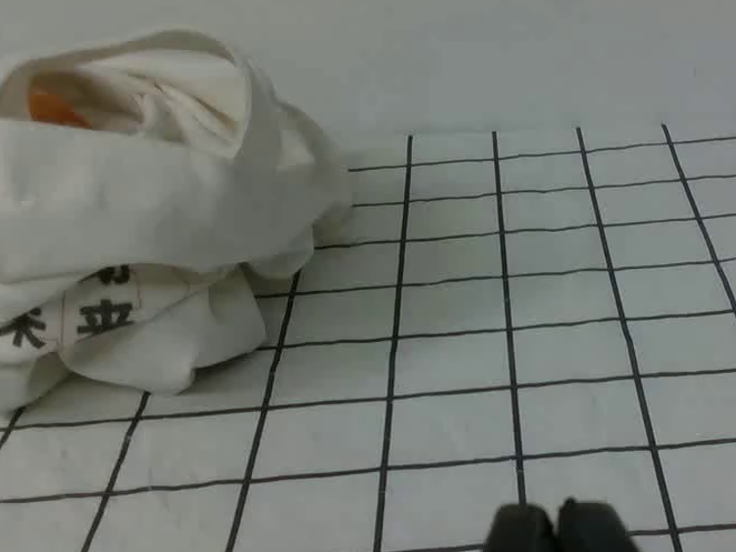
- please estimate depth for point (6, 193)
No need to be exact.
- Point (6, 193) sits about 35cm away.
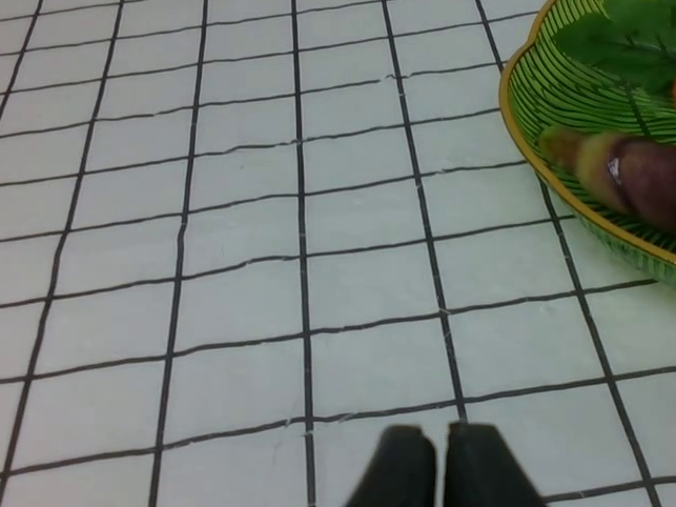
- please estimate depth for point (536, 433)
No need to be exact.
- Point (536, 433) sits about 30cm away.
